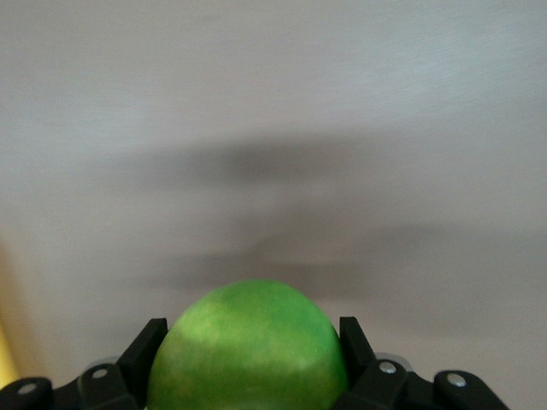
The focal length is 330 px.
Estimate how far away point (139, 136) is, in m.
0.239
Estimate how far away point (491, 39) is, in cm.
17.8
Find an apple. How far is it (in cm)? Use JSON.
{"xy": [253, 346], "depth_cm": 11.2}
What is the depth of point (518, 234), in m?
0.200
